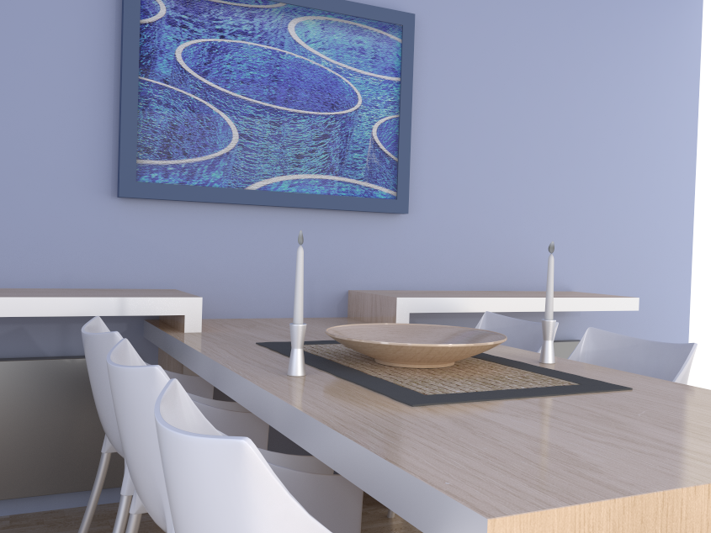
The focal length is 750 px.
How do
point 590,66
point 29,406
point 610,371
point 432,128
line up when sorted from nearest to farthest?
point 610,371 → point 29,406 → point 432,128 → point 590,66

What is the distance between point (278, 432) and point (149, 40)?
168cm

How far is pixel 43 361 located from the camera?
275 cm

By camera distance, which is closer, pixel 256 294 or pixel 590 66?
pixel 256 294

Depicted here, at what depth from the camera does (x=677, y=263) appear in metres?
4.22

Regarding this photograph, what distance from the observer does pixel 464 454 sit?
113 cm

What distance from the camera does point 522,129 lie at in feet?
12.2

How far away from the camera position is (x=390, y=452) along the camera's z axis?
113 centimetres

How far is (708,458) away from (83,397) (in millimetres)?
2297

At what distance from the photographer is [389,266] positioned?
135 inches

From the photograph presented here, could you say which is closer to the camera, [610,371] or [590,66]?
[610,371]

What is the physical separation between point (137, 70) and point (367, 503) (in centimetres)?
192

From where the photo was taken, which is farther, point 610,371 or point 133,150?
point 133,150

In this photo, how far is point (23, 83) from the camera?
2765mm

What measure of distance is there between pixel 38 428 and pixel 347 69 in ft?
6.20

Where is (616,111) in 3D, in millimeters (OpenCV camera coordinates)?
(1405, -836, 3978)

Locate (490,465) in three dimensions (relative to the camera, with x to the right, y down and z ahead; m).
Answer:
(0.20, 0.29, 1.07)

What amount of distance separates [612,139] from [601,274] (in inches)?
28.6

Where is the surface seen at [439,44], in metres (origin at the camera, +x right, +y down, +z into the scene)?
(0.40, -1.05, 3.50)

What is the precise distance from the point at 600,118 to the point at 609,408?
277cm

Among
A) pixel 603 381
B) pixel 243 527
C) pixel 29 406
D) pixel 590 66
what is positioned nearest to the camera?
pixel 243 527

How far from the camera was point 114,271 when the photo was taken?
2.92 m

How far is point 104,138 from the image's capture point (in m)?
2.89
